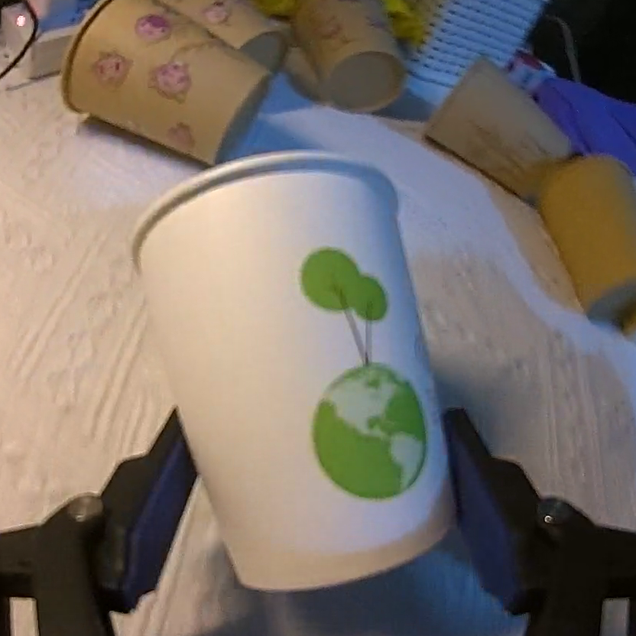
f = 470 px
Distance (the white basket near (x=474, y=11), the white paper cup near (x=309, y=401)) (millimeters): 364
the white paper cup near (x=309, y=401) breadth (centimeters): 5.6
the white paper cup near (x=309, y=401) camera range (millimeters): 85
